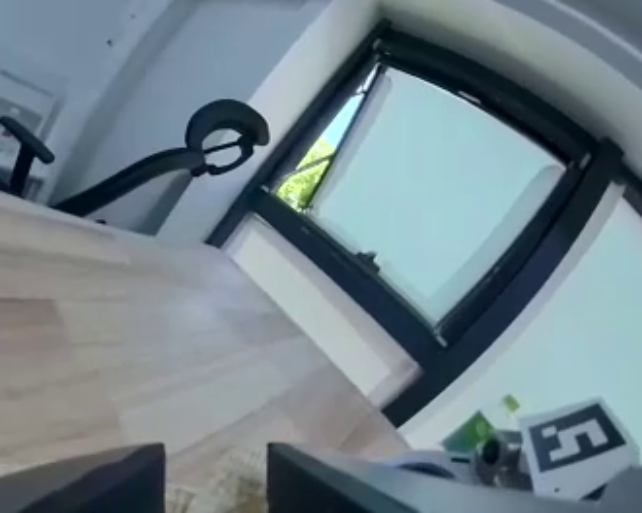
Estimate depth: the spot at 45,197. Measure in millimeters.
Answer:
943 mm
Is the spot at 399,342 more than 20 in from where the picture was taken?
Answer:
Yep
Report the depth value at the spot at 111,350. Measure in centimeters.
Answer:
17.7 cm
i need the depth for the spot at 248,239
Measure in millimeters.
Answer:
1170 mm
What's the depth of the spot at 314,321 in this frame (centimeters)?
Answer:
103.7 cm
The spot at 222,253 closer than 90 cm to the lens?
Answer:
Yep
